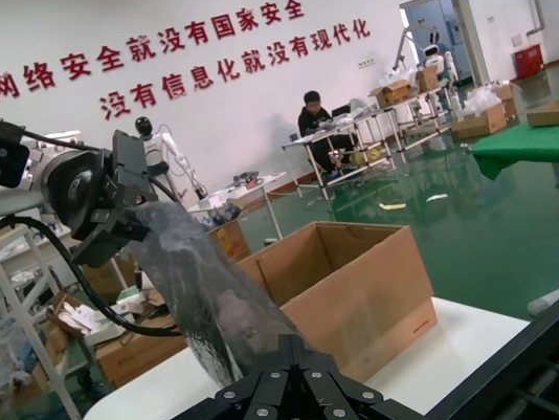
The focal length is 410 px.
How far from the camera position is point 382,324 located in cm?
59.5

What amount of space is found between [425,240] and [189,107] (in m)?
3.21

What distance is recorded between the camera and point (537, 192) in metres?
2.78

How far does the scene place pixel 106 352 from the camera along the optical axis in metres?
1.72

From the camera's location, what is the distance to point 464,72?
6279 millimetres

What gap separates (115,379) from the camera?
172.5 centimetres

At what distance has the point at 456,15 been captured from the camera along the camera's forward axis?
6030 millimetres

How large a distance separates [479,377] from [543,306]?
157.4 centimetres

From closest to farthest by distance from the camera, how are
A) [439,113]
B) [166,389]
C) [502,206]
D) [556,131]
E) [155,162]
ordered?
1. [166,389]
2. [556,131]
3. [502,206]
4. [155,162]
5. [439,113]

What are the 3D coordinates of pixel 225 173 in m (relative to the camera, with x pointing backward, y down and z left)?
(-5.006, -0.450, 0.664)

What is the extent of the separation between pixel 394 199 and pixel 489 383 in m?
3.48

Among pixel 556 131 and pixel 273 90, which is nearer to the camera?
pixel 556 131

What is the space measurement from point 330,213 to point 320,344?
11.366 ft

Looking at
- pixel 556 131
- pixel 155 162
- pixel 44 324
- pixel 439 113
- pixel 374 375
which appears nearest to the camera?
pixel 374 375

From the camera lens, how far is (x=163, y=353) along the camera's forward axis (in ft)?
5.90

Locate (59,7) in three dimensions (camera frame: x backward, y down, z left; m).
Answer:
(-4.172, -2.154, 2.347)

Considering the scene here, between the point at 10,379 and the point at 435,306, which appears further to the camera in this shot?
the point at 10,379

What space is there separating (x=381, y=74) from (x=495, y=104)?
1761 mm

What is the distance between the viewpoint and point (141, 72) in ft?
14.92

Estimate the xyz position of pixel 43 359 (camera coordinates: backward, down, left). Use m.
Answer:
(-1.612, 0.604, 0.951)

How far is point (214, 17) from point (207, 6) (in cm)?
13.7

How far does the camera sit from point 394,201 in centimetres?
364.2

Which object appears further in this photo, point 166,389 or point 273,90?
point 273,90
